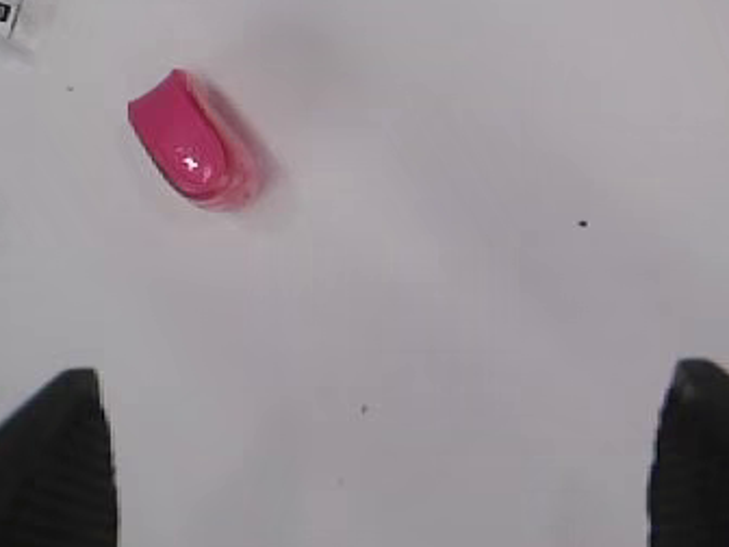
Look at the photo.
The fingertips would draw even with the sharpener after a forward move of 0.153 meters.
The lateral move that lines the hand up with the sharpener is 0.044 meters to the left.
